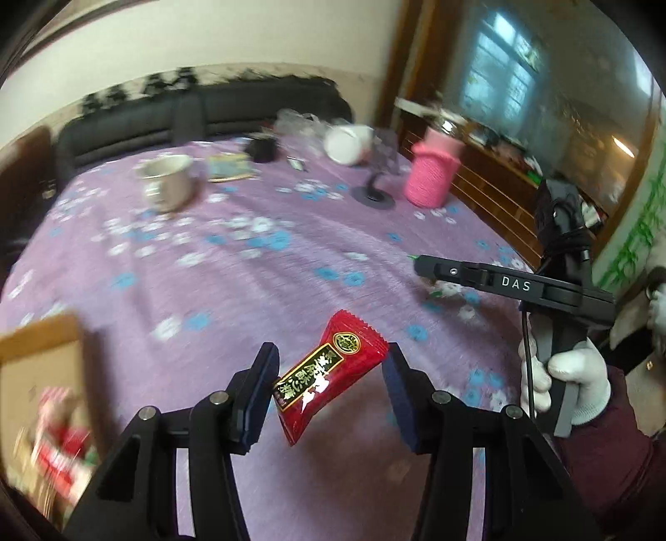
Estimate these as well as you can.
Operator: How far does the surface at (205, 293) lie from the point of view of this shot? Report lengths in metres. Answer in JSON.
Robot: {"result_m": 0.23}
Operator: Need the closer of the surface at (226, 157) and the surface at (118, 201) to the camera. Answer in JSON.
Robot: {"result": "surface at (118, 201)"}
Operator: Is the surface at (324, 81) nearer to the point the photo was taken from than the surface at (274, 247)? Answer in JSON.
Robot: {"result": false}
Operator: Find the depth of the surface at (421, 435). Report lengths in metres. Answer in JSON.
Robot: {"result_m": 0.06}
Operator: How far back from the lens is the surface at (201, 289)? Report lengths in metres. Answer in JSON.
Robot: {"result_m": 0.23}
Operator: Can you estimate how far the surface at (274, 247) is from the surface at (118, 201)? Report lengths in metres. Answer in JSON.
Robot: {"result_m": 0.31}
Operator: Let me check the distance from the surface at (421, 435) to the surface at (205, 293). Report lengths in metres. Answer in JSON.
Robot: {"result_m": 0.23}
